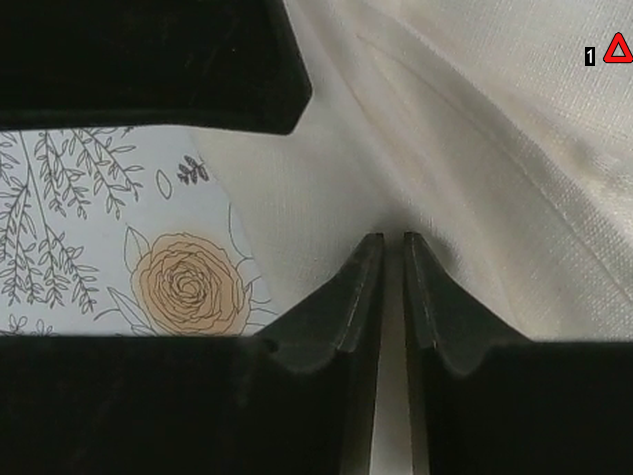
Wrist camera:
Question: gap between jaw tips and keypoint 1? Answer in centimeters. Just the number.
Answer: 7.8

